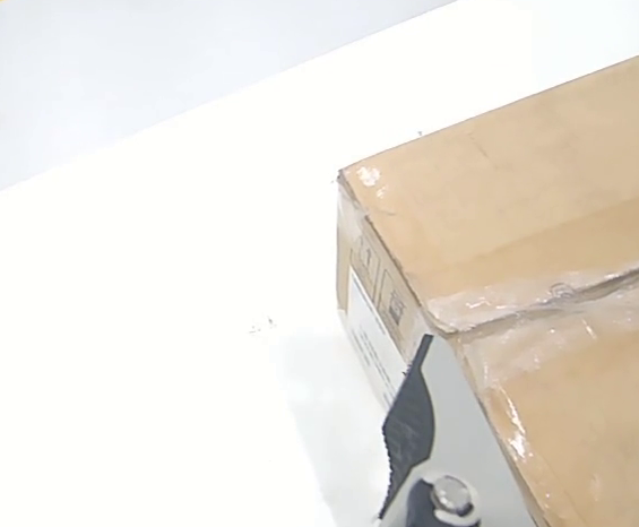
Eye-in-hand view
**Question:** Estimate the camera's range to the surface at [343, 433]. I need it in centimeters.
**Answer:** 41.4 centimeters

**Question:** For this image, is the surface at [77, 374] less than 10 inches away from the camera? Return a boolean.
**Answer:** false

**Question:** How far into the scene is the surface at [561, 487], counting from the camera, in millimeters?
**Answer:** 241 millimeters

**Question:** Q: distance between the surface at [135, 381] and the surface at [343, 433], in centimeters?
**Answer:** 17.2 centimeters

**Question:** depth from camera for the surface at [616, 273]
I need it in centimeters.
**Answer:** 29.7 centimeters

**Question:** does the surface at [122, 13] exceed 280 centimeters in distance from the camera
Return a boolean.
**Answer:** false

